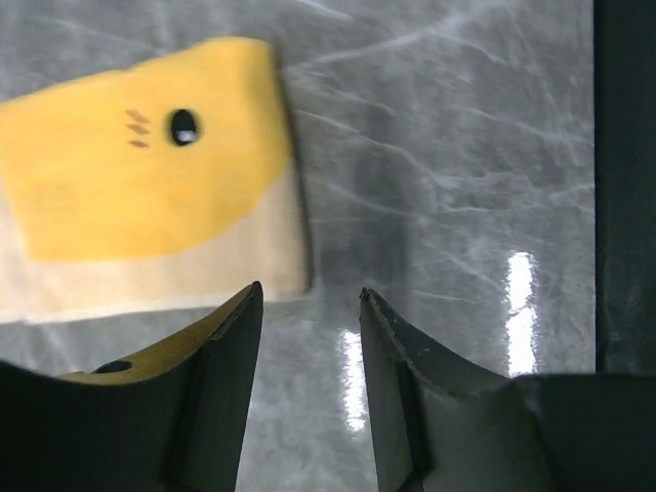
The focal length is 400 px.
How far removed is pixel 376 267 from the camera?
197 millimetres

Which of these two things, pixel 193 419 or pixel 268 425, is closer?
pixel 193 419

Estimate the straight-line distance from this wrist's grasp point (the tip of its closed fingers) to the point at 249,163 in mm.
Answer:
73

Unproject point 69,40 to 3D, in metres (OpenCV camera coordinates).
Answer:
(-0.150, -0.121, 0.231)

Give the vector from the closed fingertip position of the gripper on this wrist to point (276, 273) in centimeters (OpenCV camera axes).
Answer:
(-1.9, -0.6, 4.8)

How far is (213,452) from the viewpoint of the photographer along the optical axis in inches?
3.48

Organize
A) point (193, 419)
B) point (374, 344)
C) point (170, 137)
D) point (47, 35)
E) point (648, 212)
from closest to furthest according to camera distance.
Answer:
point (193, 419) → point (374, 344) → point (648, 212) → point (170, 137) → point (47, 35)

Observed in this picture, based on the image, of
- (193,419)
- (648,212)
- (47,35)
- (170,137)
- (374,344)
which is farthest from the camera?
(47,35)

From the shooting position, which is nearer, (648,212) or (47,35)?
(648,212)

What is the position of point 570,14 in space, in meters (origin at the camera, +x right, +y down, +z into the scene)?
(0.104, -0.100, 0.169)

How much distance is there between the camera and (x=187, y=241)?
20.7 centimetres

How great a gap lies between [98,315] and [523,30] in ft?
0.843

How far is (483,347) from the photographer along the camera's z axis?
0.616ft

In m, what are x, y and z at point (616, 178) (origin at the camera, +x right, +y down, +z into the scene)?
(0.123, -0.030, 0.168)

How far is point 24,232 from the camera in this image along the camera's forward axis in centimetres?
23.0

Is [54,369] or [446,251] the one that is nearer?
[446,251]

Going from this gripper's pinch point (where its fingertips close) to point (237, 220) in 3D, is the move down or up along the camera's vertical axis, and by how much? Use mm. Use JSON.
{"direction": "up", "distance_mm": 31}

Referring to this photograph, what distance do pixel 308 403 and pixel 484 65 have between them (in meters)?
0.186

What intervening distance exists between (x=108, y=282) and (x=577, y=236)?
0.238 metres

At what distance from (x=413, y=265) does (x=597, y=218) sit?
0.265ft

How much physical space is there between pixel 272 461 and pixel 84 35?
0.264 m

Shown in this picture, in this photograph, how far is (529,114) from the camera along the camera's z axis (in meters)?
0.176

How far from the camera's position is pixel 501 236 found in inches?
7.17

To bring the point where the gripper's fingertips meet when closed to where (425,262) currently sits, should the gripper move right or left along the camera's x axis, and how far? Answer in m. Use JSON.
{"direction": "right", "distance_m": 0.053}

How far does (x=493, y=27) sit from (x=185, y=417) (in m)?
0.194

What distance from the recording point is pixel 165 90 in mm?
193

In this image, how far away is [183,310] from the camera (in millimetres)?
225
